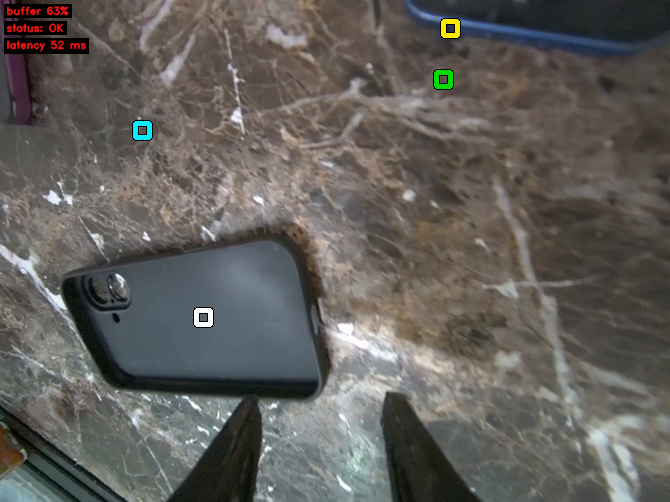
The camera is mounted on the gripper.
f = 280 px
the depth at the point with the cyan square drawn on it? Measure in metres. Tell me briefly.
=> Roughly 0.125 m from the viewpoint.
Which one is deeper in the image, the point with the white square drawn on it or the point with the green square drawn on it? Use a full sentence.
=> I think the point with the white square drawn on it.
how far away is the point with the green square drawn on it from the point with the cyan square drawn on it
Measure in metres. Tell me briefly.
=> I'd say 0.127 m.
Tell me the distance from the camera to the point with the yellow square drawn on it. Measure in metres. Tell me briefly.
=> Around 0.086 m.
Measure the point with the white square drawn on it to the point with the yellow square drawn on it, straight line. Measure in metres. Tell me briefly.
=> They're about 0.152 m apart.
